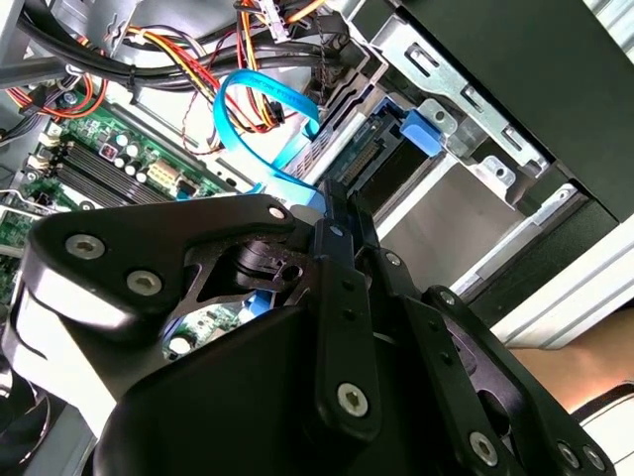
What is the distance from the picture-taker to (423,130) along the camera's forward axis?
0.144m

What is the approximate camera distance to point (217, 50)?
219 mm

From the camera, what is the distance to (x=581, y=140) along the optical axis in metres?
0.137

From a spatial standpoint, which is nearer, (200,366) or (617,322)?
(200,366)

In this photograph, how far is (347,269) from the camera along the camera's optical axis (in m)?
0.101

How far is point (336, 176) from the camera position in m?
0.166

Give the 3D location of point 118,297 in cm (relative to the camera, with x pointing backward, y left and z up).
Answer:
(-6.6, 3.3, -1.0)

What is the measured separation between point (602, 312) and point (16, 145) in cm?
55.5

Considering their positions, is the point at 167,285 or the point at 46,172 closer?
the point at 167,285

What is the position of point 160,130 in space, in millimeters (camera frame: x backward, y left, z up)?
(-294, 116, 80)

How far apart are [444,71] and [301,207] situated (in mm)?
67

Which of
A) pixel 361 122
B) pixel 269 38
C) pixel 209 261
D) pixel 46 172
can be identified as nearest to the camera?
pixel 209 261

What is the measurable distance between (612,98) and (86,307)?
0.164 m

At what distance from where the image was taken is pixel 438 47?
12.6 centimetres

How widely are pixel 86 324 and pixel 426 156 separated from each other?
13.4cm

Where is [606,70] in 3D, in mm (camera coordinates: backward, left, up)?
(-127, -95, 54)

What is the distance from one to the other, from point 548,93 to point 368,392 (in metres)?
0.119

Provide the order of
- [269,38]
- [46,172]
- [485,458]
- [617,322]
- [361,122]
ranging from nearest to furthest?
[485,458] → [361,122] → [269,38] → [46,172] → [617,322]

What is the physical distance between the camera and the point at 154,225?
8.5cm

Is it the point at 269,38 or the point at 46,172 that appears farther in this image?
the point at 46,172

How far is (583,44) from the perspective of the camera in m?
0.123

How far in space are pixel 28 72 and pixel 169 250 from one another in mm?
211

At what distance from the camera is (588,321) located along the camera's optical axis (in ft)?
1.327
